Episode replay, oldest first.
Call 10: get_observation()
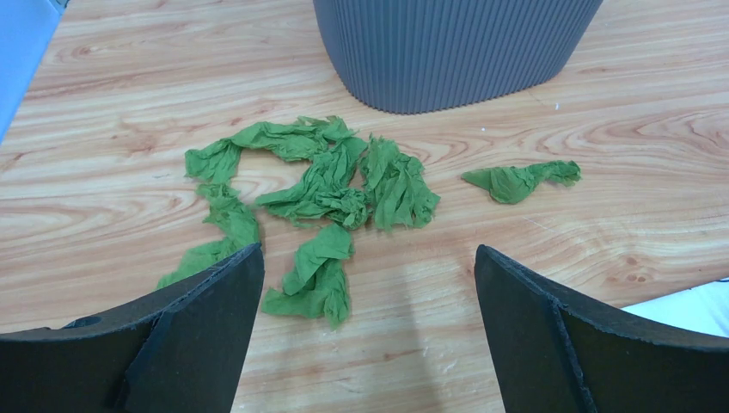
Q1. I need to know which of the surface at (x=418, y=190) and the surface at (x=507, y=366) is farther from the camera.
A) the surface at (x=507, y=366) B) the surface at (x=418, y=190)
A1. B

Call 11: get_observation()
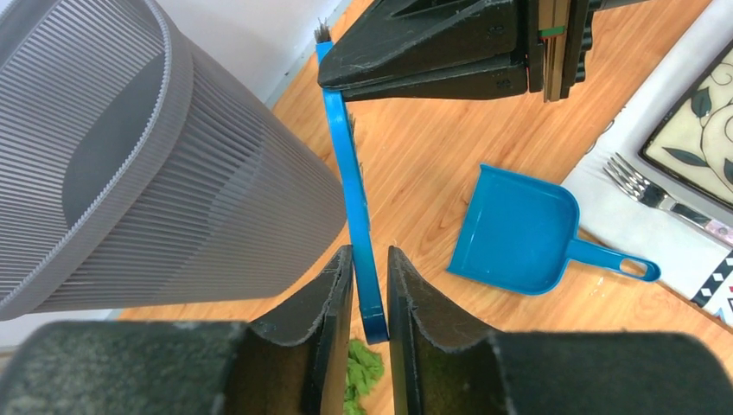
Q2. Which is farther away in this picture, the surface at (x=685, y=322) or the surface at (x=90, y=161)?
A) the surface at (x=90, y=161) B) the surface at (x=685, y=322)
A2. A

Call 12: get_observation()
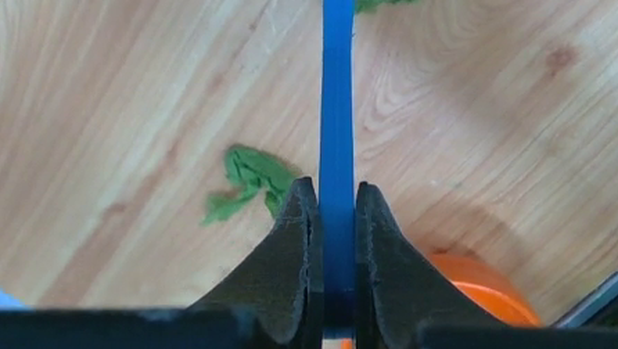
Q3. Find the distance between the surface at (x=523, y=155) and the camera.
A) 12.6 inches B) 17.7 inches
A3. A

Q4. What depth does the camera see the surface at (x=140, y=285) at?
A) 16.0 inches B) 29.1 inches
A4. A

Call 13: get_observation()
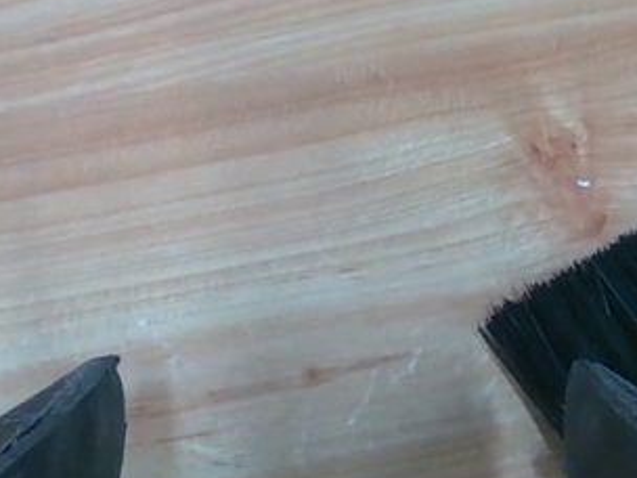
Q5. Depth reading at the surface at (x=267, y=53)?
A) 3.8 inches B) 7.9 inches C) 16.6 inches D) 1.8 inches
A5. B

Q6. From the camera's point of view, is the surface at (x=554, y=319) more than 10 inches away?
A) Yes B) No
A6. B

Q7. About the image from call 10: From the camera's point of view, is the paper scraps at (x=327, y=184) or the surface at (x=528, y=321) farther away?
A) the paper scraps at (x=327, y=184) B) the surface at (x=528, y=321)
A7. A

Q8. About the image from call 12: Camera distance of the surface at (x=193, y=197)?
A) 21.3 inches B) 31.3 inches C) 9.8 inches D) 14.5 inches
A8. D

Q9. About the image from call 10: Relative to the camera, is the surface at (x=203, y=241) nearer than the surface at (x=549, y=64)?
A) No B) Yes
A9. B

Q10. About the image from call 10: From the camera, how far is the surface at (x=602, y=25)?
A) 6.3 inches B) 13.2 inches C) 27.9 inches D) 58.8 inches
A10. B

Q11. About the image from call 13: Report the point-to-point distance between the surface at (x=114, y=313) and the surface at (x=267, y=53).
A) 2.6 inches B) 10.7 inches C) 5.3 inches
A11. A

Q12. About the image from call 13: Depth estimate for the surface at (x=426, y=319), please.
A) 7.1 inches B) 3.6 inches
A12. A

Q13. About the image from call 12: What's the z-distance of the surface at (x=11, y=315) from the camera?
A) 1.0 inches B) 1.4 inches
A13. B

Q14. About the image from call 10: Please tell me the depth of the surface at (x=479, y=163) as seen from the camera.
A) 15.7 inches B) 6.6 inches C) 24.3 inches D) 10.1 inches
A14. D

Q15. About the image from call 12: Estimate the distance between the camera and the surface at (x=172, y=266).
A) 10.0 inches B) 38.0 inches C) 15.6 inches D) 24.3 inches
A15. C

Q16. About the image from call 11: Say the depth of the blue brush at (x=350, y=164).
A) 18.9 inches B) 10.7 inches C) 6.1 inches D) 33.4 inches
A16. C

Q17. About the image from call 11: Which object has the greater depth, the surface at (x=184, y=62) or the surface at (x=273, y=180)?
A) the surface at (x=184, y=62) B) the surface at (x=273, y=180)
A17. B

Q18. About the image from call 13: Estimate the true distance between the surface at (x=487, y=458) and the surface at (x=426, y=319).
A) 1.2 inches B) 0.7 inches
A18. A

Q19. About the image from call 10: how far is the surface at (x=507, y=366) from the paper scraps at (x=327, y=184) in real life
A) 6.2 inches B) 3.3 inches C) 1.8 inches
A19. A

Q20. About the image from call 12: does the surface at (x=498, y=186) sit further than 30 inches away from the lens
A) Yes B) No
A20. B

